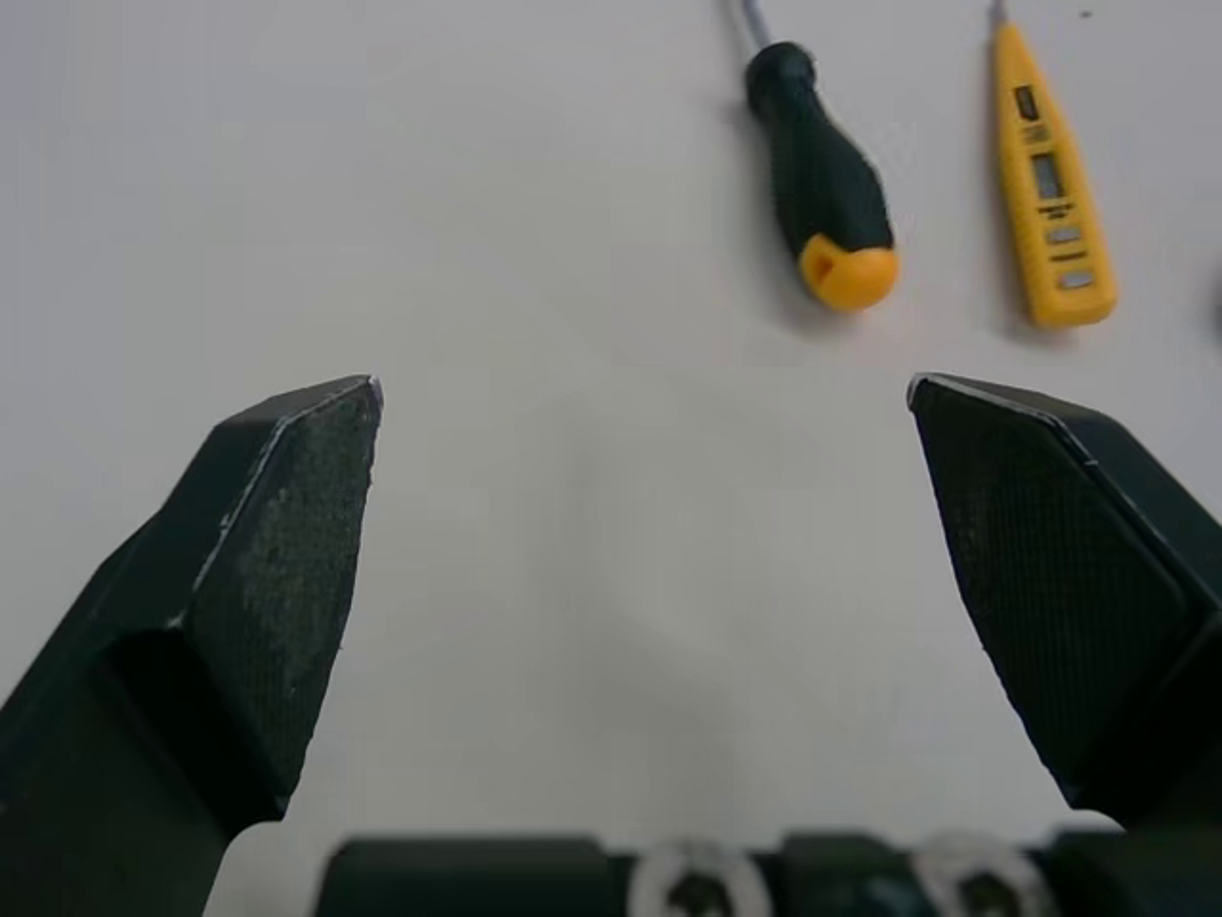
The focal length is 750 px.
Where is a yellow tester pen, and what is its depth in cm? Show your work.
Position in the image: (1058, 234)
Edges: (1001, 171), (1077, 154)
Span in the image = sqrt((1077 - 1001)^2 + (171 - 154)^2) = 78 px
Real span ≈ 2.2 cm
Depth = focal length * real span / span in the image = 750 * 2.2 / 78 = 21.2 cm
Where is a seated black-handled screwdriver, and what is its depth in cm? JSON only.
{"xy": [829, 201], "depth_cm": 19.2}
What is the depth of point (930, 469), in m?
0.095
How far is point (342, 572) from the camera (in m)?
0.082
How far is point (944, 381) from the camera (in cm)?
9.3
